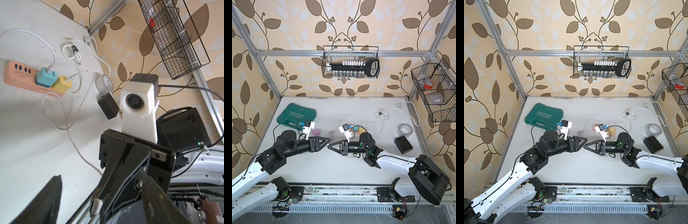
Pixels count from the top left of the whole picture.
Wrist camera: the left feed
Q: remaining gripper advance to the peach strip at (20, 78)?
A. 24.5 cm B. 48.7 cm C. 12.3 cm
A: A
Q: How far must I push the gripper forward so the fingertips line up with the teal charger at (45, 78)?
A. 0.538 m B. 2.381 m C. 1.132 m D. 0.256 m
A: D
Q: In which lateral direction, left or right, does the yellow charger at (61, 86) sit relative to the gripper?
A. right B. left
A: B
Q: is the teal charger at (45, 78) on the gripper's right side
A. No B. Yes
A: A
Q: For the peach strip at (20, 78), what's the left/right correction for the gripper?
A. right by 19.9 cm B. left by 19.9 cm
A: B
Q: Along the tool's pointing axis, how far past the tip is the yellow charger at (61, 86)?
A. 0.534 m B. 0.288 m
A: B
